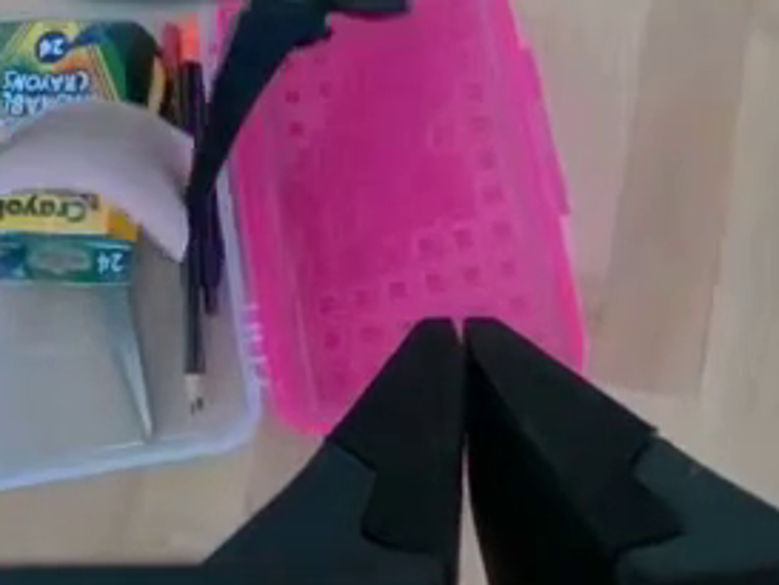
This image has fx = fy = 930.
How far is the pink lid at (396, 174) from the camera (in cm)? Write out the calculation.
Actual size ≈ 14.5 cm
Edge pixels: (237, 213), (550, 138)
Size in the image = √((550 − 237)² + (213 − 138)²) = 322 px
Depth = focal length × actual size ÷ size in the image = 930 × 14.5 ÷ 322 = 41.9 cm
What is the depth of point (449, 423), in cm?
7.6
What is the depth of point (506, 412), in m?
0.081
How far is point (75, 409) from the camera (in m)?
0.417
